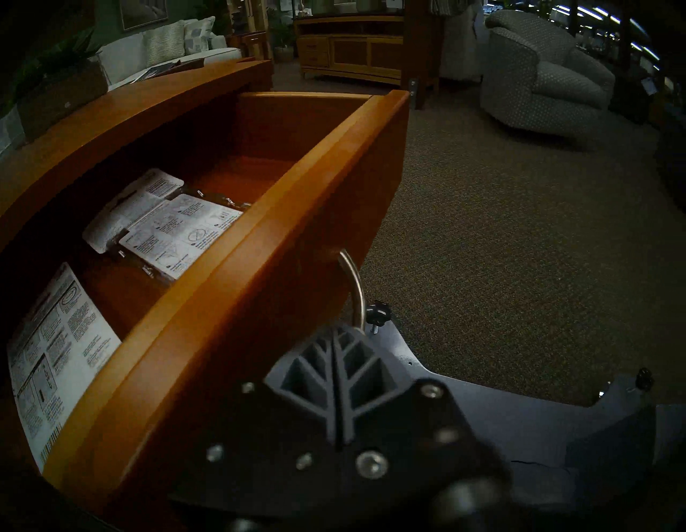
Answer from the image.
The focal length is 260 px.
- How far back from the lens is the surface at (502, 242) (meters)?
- 0.927 meters
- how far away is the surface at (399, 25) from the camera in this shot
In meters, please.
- 1.893 meters
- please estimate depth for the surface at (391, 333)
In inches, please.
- 23.7 inches
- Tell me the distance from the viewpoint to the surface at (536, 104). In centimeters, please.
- 131.2 centimeters
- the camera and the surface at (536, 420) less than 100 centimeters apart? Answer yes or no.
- Yes
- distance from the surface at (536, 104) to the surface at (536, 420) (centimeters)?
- 172.5 centimeters
